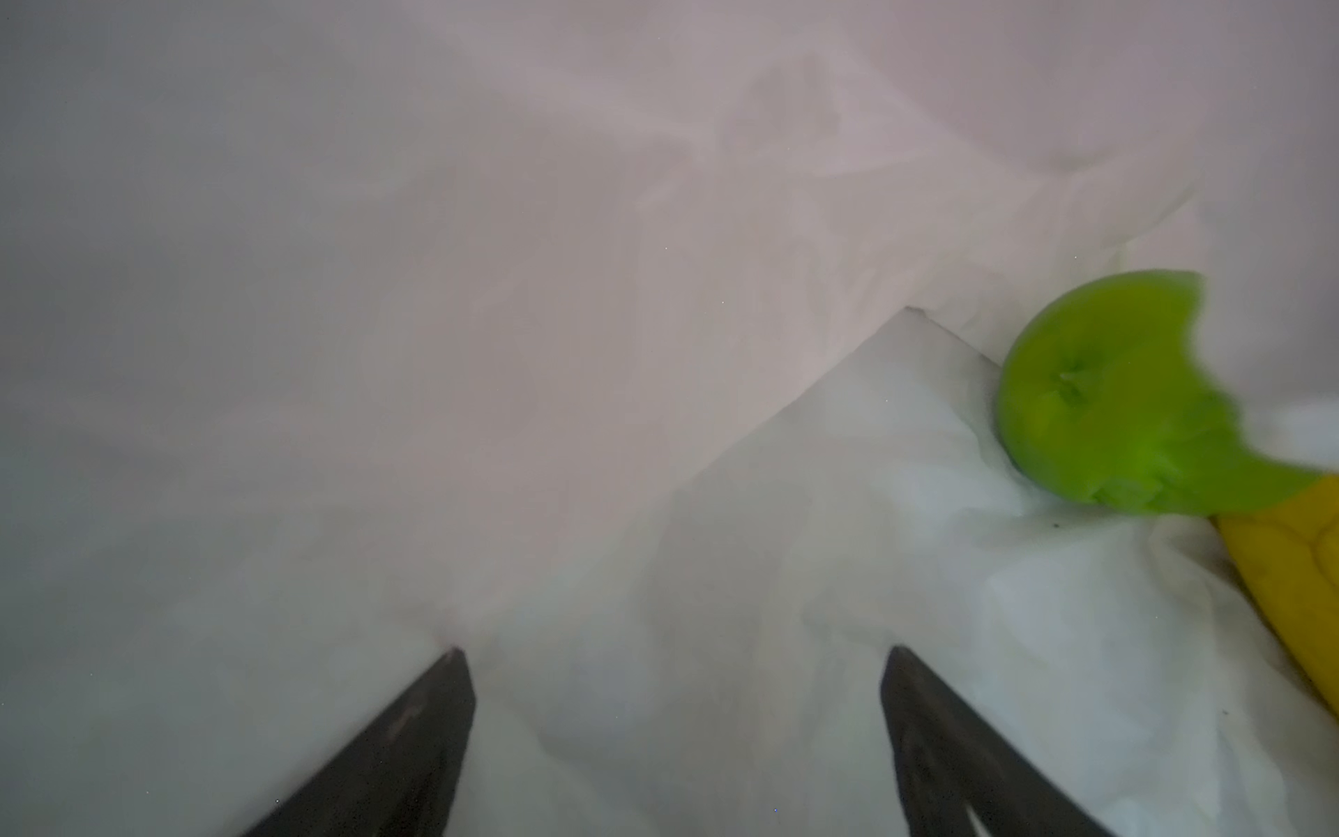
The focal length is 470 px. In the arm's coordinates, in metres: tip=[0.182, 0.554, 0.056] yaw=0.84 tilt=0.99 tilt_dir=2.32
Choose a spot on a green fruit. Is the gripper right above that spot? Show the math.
Green fruit: at (1118, 425)
Going straight down, the gripper lands at: (648, 680)
Error right in the picture ≈ 0.124 m
Error up in the picture ≈ 0.057 m
Picture right, in the arm's axes = (cos(yaw), sin(yaw)) = (cos(0.84), sin(0.84)) = (0.667, 0.745)
Picture up, in the arm's axes = (-sin(yaw), cos(yaw)) = (-0.745, 0.667)
Move = error right · picture right + error up · picture up = 0.124 · (0.667, 0.745) + 0.057 · (-0.745, 0.667) = (0.040, 0.130) m
Goal = tip + move = (0.182, 0.554) + (0.040, 0.130) = (0.222, 0.684) m
Distance to move = √(0.040² + 0.130²) = 0.136 m
Lined up (within 0.02 m)? 0.136 ≥ 0.02, so no
